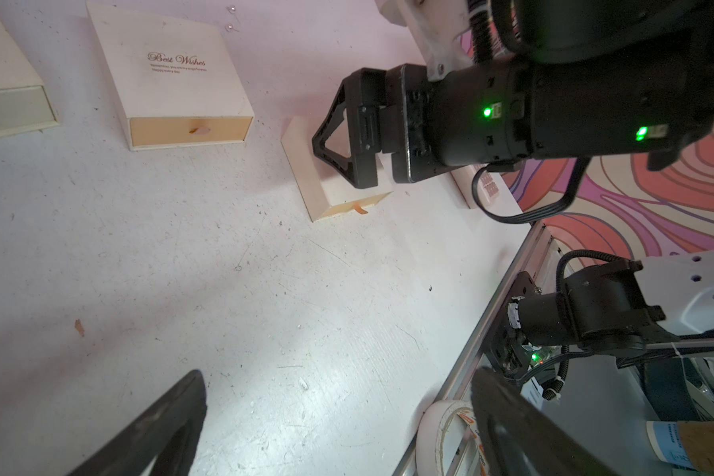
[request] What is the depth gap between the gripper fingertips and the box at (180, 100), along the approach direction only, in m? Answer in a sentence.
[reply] Projected onto the approach axis, the distance from the fingertips to the box at (180, 100) comes to 0.16 metres.
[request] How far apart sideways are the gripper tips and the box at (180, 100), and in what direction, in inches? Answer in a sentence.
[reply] The horizontal offset in the image from the tool tip to the box at (180, 100) is 4 inches to the left.
